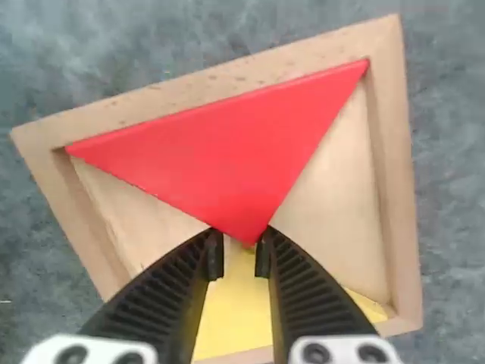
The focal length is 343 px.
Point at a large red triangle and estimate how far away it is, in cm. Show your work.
Position in the image: (227, 167)
Endpoints: (216, 102), (255, 240)
Apparent size = √((255 − 216)² + (240 − 102)²) = 143 px
Physical size ≈ 5.8 cm
Depth = focal length × physical size ÷ apparent size = 343 × 5.8 ÷ 143 = 13.9 cm
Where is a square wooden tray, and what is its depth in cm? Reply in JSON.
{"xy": [212, 76], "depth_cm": 12.4}
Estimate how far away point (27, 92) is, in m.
0.125
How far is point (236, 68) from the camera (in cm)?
12.3
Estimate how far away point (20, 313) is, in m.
0.160
